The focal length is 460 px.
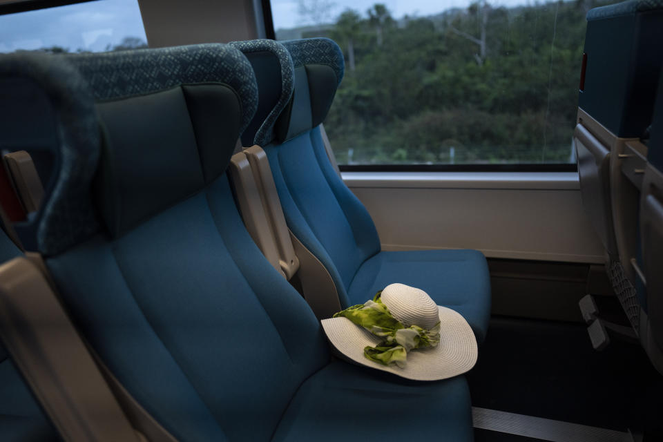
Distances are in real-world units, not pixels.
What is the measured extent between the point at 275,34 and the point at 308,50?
0.96 m

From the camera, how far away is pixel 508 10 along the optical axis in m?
1.95

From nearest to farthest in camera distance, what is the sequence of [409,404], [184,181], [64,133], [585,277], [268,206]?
[64,133] < [184,181] < [409,404] < [268,206] < [585,277]

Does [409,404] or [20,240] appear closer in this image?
[20,240]

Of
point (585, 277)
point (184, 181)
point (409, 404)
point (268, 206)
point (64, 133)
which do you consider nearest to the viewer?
point (64, 133)

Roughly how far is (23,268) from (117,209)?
146 mm

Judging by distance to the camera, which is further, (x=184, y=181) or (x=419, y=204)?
(x=419, y=204)

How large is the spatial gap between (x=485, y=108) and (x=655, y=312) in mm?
1393

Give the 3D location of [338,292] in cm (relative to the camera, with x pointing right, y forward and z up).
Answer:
(2, 140, -22)

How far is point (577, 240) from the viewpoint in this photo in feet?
6.40

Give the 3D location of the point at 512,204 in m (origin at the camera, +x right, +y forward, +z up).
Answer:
(0.79, 2.01, 0.07)

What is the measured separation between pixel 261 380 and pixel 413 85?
1665 millimetres

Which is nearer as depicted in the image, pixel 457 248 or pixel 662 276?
pixel 662 276

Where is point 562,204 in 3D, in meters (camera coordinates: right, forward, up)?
(0.97, 1.95, 0.07)

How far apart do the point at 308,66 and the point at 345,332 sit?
0.82 metres

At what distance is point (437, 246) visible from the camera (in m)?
2.17

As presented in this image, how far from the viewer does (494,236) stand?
2062mm

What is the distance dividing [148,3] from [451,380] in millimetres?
2212

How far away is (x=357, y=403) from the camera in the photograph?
1033 millimetres

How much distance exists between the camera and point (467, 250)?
1819 millimetres

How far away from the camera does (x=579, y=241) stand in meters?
1.95

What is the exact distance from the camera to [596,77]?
1.35 metres

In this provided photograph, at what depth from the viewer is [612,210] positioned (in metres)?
1.22
